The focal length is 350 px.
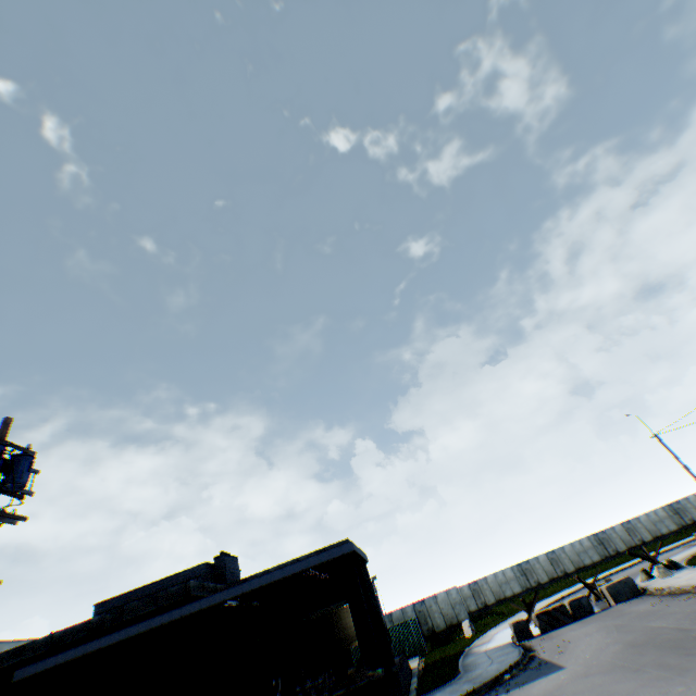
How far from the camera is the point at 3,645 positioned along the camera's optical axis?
25.8 meters

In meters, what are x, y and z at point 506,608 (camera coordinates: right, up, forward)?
(15.97, -26.29, 35.12)

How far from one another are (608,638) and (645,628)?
1.32 metres

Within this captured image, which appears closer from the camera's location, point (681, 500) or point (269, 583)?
point (269, 583)

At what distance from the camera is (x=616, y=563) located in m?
38.3

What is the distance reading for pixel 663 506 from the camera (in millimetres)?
46844

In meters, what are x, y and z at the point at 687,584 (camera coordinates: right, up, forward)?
(14.86, -10.34, 15.22)

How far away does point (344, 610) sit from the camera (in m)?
25.4

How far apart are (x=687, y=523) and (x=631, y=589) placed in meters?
40.4

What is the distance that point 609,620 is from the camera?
15445 mm

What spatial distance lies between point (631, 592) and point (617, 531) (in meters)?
35.9

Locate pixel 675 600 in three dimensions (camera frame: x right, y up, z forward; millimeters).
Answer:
(13470, -10388, 14297)

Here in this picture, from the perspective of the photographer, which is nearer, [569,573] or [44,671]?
[44,671]

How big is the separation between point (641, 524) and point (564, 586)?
793 inches

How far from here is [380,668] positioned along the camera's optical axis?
17594 millimetres

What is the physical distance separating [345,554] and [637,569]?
28.0 m

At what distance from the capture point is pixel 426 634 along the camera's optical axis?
111 feet

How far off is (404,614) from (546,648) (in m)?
24.6

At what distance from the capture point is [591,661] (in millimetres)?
11062

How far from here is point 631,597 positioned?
18.5 meters

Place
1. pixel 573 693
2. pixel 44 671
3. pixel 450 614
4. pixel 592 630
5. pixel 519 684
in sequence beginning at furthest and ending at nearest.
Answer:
1. pixel 450 614
2. pixel 44 671
3. pixel 592 630
4. pixel 519 684
5. pixel 573 693

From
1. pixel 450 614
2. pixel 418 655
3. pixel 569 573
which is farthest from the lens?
pixel 569 573
